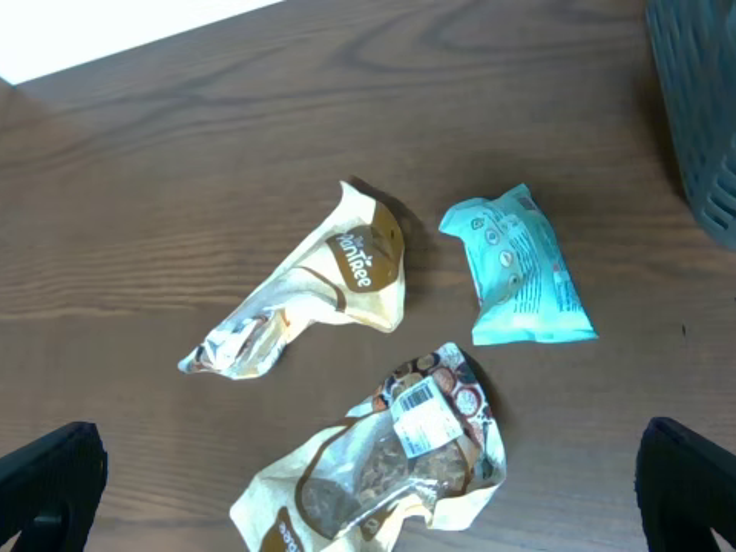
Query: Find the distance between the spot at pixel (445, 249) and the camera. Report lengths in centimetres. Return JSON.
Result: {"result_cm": 40.5}
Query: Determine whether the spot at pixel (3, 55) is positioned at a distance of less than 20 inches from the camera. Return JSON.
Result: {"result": false}
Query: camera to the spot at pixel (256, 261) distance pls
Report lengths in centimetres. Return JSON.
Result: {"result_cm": 46.0}
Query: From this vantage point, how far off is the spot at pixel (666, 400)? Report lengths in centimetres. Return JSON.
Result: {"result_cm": 32.9}
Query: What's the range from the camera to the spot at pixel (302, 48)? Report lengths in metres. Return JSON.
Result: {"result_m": 0.518}
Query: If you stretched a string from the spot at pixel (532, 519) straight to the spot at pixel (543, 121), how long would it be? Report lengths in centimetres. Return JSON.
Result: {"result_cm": 29.7}
